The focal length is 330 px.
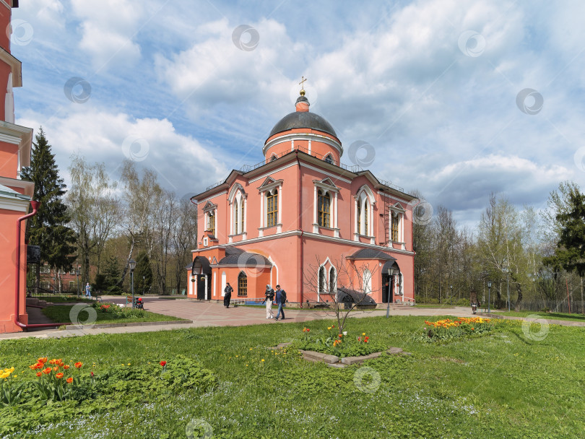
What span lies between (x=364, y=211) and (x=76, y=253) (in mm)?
38130

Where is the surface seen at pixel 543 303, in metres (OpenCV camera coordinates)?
(26.18, 8.78, 34.88)

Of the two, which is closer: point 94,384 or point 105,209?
point 94,384

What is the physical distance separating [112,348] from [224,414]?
5061 mm

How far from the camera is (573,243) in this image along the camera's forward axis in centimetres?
2006

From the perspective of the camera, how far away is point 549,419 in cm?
447

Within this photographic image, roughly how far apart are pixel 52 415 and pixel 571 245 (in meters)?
25.5

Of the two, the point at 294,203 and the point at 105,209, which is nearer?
the point at 294,203

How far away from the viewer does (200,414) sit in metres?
4.02

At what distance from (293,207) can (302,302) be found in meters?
6.47

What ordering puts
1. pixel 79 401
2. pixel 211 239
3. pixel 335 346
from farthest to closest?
pixel 211 239
pixel 335 346
pixel 79 401

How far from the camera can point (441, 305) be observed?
32.3 metres

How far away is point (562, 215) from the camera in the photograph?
66.8 ft

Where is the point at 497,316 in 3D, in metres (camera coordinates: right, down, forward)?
(11.74, 5.55, 19.11)

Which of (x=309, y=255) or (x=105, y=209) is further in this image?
(x=105, y=209)

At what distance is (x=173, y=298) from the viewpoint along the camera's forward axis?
116 ft

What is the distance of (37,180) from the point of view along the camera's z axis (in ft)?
109

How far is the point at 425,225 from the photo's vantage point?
141 feet

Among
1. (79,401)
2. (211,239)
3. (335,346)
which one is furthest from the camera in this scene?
(211,239)

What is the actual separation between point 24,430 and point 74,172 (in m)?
38.8

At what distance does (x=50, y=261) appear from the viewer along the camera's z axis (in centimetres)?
3234

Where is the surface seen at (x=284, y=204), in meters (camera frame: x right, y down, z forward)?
(-0.60, -1.06, 24.02)

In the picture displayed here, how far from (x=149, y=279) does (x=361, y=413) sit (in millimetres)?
39019
